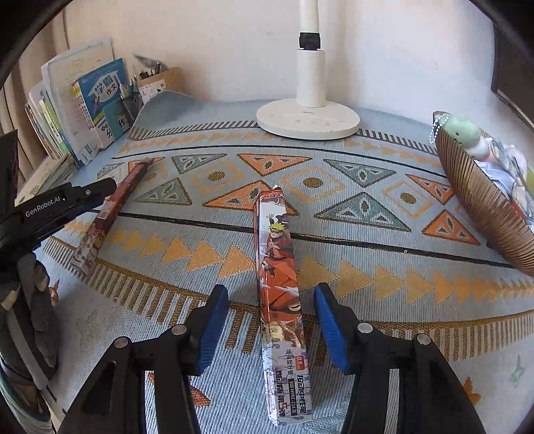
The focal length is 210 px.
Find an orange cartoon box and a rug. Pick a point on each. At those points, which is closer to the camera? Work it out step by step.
Orange cartoon box: at (284, 356), depth ≈ 8.5 cm
Rug: at (379, 223), depth ≈ 15.3 cm
Depths: 8.5 < 15.3
Closer: orange cartoon box
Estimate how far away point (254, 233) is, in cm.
15.6
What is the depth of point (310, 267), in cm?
13.6
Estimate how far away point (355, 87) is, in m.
0.282
